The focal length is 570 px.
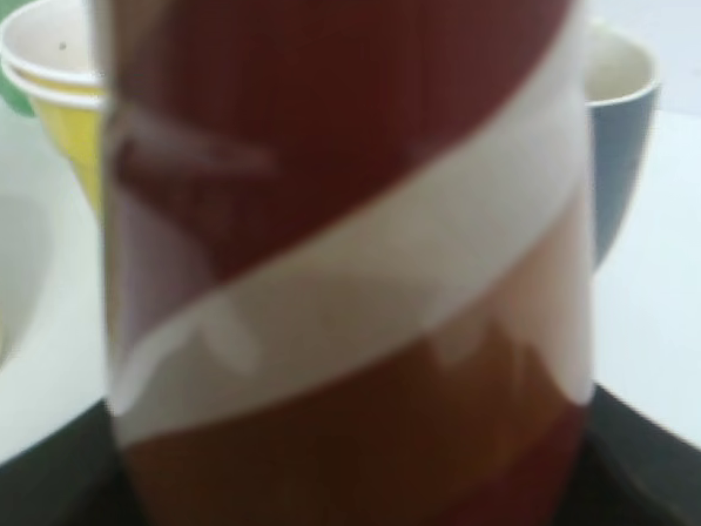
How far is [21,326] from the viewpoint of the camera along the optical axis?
193 mm

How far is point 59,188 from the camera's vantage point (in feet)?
0.805

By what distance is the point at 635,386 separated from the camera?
0.186 meters

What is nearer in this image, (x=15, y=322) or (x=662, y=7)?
(x=15, y=322)

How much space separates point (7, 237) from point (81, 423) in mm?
171

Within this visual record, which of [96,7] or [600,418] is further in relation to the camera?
[96,7]

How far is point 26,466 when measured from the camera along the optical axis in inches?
2.85

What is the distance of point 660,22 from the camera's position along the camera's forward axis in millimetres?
292

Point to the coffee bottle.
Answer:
[349,256]

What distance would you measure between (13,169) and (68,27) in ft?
0.306

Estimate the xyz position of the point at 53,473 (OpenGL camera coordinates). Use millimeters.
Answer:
(-35, -25, -70)

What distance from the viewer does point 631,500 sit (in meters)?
0.062

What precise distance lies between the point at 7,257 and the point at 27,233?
0.55 inches

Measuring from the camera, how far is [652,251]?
0.767 feet

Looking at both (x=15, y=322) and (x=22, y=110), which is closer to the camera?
(x=15, y=322)

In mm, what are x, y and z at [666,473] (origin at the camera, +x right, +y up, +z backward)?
(37, -25, -68)

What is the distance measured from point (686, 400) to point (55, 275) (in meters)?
0.217

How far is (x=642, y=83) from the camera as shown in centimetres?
17.2
